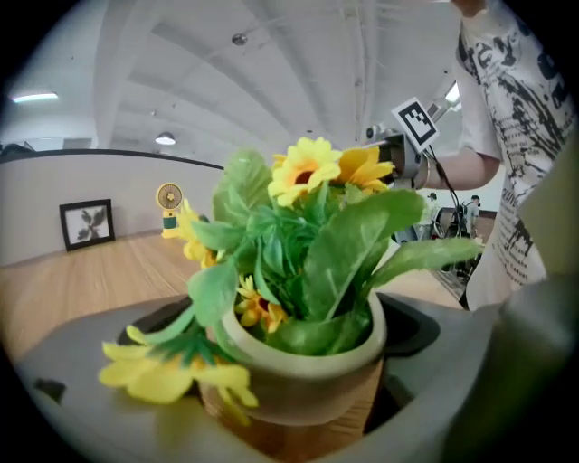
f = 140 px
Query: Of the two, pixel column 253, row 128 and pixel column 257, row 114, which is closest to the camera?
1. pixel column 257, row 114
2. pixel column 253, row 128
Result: 1
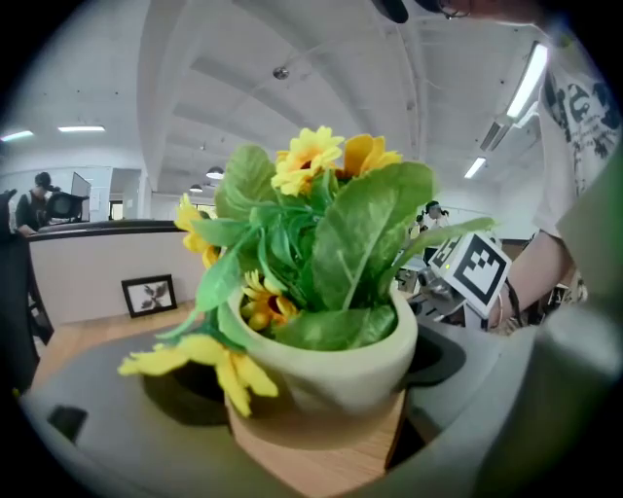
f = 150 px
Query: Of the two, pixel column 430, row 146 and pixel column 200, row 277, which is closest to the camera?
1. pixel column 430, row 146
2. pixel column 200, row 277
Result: 2
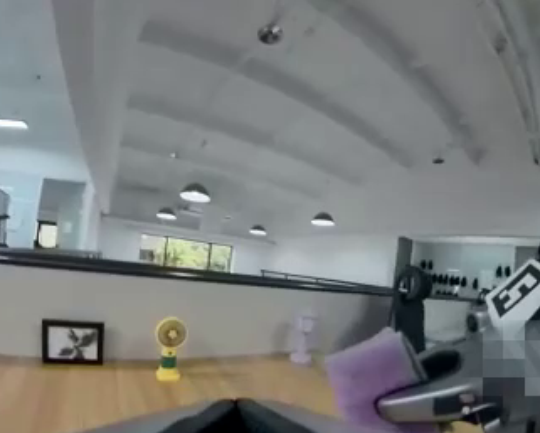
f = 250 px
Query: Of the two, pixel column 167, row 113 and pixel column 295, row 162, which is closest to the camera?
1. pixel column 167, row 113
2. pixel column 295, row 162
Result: 1
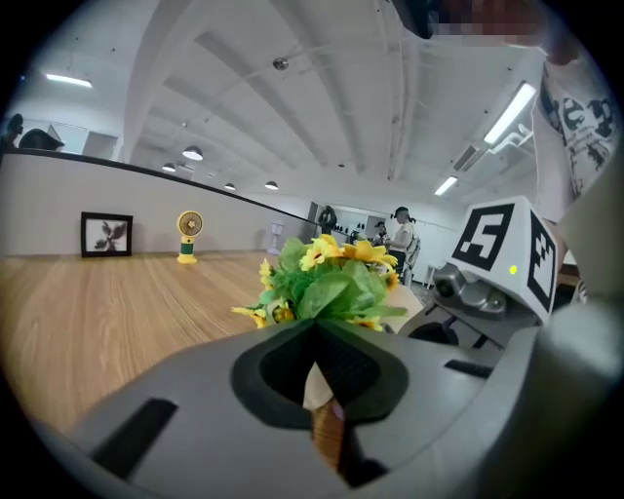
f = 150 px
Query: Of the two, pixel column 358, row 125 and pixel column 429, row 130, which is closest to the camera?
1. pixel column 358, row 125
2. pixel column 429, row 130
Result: 2
